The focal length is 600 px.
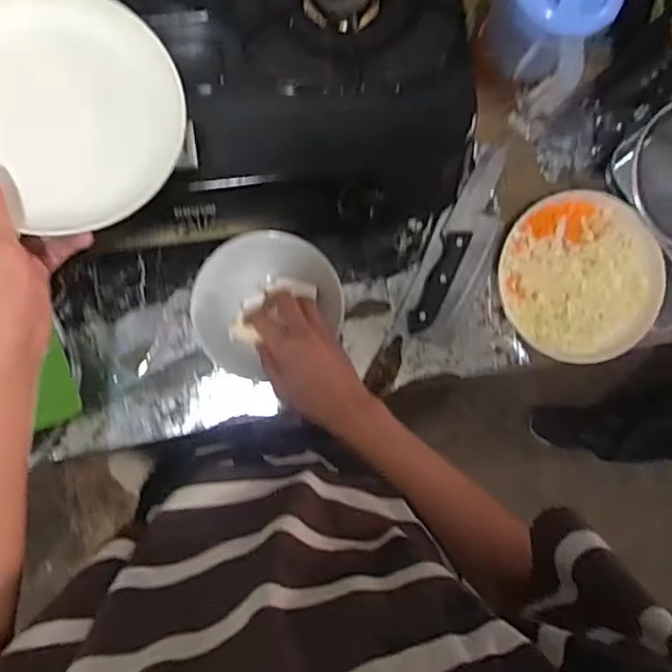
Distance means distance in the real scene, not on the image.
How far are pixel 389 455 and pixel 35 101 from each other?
15.87 inches

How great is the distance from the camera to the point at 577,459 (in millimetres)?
1656

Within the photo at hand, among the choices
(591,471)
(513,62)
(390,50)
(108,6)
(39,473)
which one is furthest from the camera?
(591,471)

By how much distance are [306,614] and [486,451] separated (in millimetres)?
1454

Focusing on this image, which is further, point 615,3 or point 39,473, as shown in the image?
point 39,473

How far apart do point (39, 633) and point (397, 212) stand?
1.727 feet

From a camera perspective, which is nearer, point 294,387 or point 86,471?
point 294,387

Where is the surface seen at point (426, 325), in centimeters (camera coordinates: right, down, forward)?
(10.5, -1.3, 69.6)

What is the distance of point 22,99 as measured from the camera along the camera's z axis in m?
0.449

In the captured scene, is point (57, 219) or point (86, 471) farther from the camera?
point (86, 471)

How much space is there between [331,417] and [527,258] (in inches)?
12.09

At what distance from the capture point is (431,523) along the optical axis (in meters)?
0.529

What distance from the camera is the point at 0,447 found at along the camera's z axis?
1.339ft

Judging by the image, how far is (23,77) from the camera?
448 mm

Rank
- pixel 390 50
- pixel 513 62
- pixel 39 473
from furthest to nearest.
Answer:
pixel 39 473 > pixel 513 62 > pixel 390 50

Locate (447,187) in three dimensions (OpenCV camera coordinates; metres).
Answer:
(0.126, -0.167, 0.680)

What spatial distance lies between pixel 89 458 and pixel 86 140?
1.219m

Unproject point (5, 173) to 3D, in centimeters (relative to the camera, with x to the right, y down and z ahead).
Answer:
(-24.4, -12.0, 44.5)

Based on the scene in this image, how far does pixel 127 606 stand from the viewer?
372mm

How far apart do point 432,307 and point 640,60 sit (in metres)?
0.370

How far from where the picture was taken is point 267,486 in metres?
0.485

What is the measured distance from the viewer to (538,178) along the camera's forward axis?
71.6 cm

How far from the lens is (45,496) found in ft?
4.707
